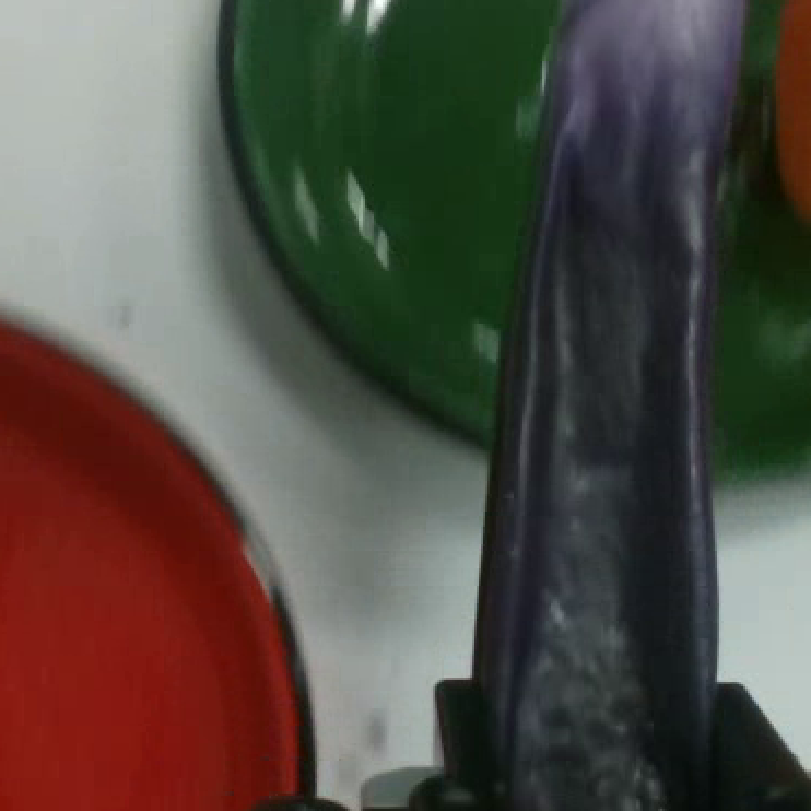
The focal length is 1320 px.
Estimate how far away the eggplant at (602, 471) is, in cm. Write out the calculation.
Real span ≈ 2.9 cm
Edges: (493, 468), (709, 474)
Span in the image = sqrt((709 - 493)^2 + (474 - 468)^2) = 216 px
Distance = focal length * real span / span in the image = 1320 * 2.9 / 216 = 17.7 cm
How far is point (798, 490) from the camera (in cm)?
32.9
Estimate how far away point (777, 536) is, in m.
0.327
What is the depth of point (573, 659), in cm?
17.1
